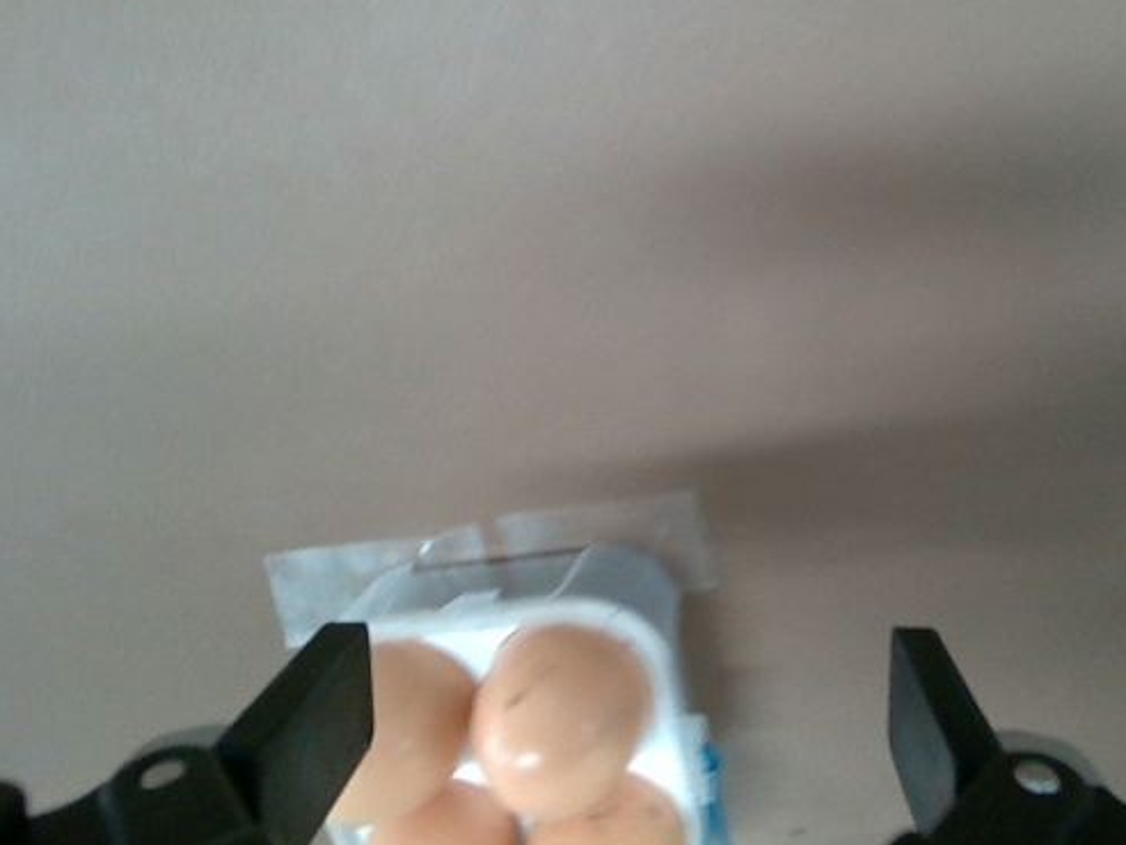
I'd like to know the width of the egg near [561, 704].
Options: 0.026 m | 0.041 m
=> 0.041 m
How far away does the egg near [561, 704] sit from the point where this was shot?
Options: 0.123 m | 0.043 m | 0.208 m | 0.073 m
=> 0.208 m
